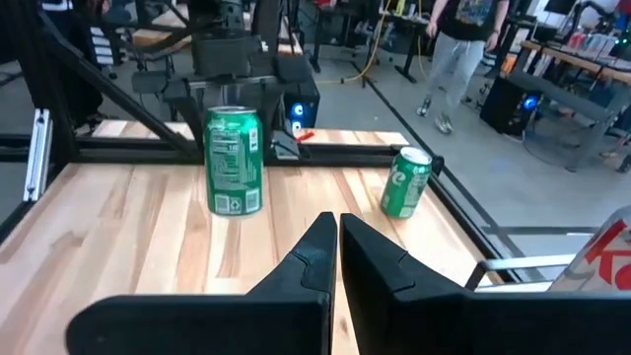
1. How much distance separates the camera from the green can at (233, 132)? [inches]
12.9 inches.
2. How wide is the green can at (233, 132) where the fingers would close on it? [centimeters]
About 6.0 centimeters.
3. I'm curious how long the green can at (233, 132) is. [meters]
Somewhere around 0.121 meters.
